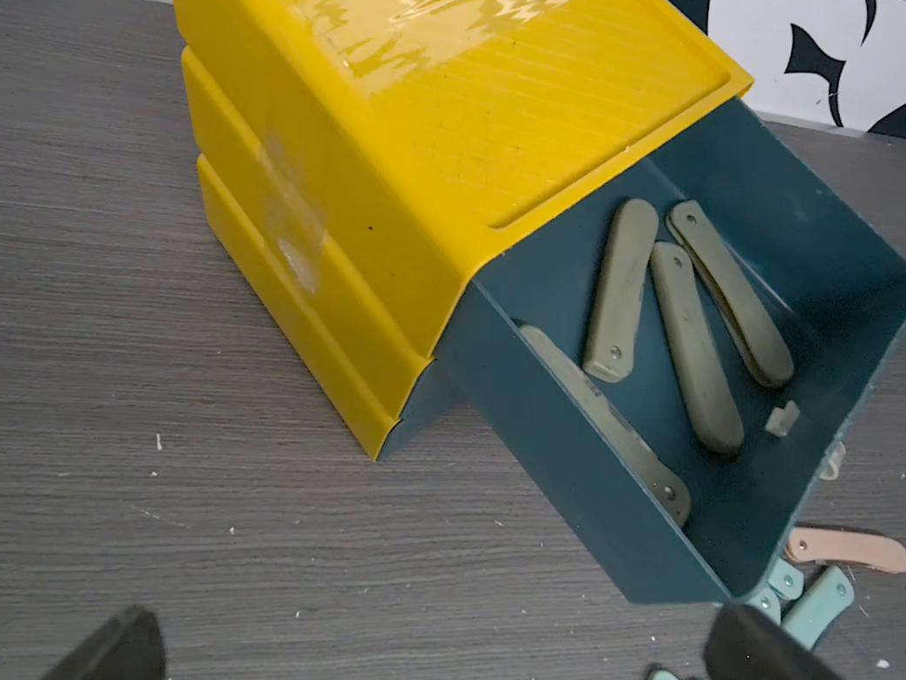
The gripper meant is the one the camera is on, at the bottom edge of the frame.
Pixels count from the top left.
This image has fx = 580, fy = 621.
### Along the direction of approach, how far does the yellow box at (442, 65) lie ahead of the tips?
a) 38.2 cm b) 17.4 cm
b

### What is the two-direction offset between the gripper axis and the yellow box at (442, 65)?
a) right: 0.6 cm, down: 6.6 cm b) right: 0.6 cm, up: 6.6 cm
b

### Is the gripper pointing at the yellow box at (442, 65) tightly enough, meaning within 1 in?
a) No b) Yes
a

